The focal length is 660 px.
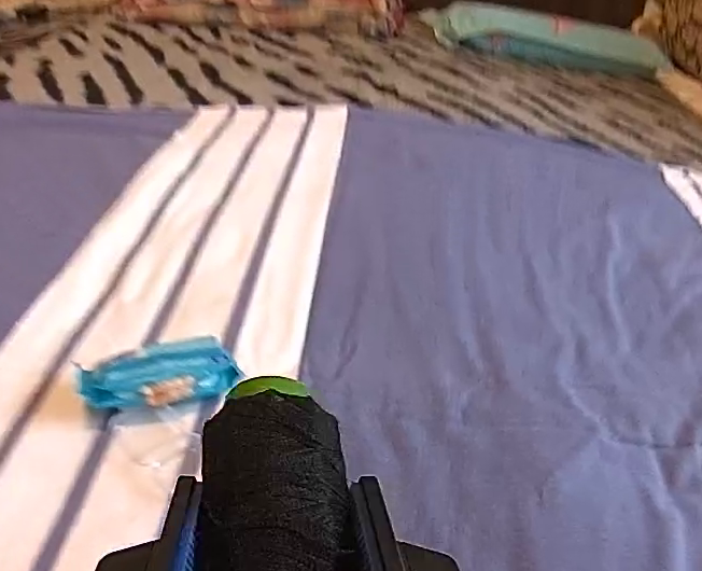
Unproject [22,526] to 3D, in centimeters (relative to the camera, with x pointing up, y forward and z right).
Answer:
(-11.6, 27.8, -15.8)

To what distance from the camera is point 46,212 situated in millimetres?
569

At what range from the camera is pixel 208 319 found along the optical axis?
44.2 cm

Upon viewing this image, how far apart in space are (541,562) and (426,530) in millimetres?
58

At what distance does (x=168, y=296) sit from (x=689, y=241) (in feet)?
1.81

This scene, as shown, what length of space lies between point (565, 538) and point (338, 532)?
240 millimetres

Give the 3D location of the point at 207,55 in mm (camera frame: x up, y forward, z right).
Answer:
(445, 1203, -265)

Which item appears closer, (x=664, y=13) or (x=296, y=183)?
(x=296, y=183)

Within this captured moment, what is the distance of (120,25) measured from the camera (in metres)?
1.40

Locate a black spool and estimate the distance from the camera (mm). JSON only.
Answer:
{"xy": [271, 514], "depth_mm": 104}

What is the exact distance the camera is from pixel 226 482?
11.1cm

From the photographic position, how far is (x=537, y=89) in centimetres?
119.2

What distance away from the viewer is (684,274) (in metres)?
0.60

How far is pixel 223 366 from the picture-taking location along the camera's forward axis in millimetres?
367

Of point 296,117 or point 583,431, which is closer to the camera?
point 583,431

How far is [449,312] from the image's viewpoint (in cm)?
47.7

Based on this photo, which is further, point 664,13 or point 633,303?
point 664,13

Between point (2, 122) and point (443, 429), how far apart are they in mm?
748
